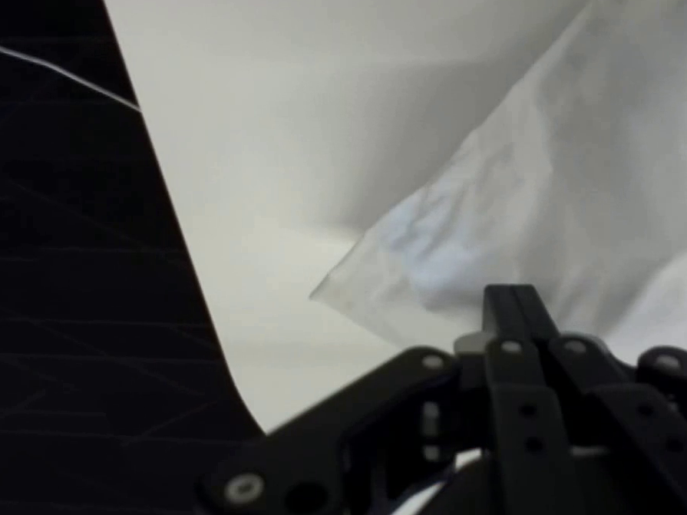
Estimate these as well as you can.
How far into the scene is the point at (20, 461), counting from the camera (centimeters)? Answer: about 161.6 cm
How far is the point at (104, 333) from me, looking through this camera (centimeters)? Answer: about 130.0 cm
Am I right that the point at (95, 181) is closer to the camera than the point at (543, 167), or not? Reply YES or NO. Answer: NO
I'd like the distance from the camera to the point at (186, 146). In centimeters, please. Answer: about 24.4 cm
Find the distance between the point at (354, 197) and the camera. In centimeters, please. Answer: about 24.3 cm
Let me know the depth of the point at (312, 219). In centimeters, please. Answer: about 25.1 cm
